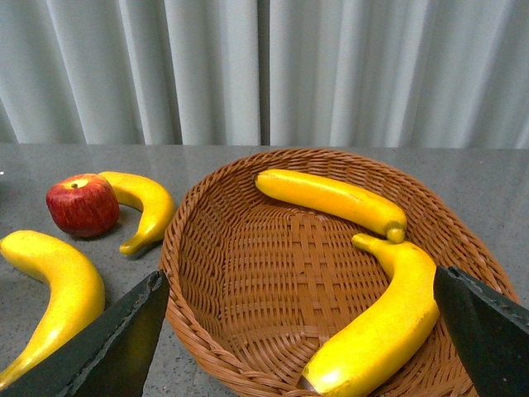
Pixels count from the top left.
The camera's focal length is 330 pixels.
To be in line with the small curved banana seen at (138,192), the fingertips should slide 164 millimeters left.
Taken left-right from the claw, the yellow banana seen at (359,359) is located 47 millimeters right.
In the photo, the red apple is found to the left of the gripper.
Along the tool axis, the small curved banana seen at (138,192) sits beyond the tool tip by 278 millimeters.
